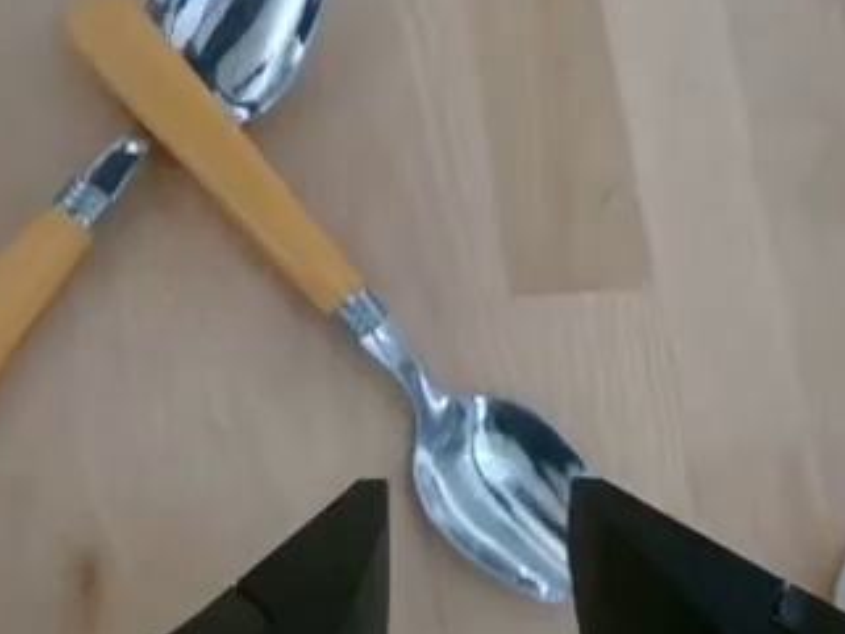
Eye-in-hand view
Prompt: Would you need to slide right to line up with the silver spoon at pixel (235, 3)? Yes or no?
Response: no

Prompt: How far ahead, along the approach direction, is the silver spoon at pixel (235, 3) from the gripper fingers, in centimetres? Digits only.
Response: 12.8

